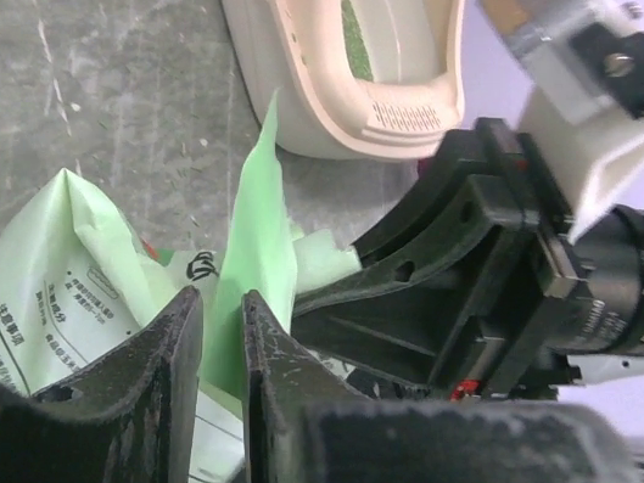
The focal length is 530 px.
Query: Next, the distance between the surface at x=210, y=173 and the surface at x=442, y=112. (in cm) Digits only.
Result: 27
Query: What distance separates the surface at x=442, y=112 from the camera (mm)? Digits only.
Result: 562
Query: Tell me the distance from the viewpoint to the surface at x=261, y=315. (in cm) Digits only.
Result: 11
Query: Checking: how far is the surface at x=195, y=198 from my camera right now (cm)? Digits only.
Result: 41
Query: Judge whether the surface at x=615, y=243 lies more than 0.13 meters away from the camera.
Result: yep
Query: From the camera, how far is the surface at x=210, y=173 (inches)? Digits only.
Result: 17
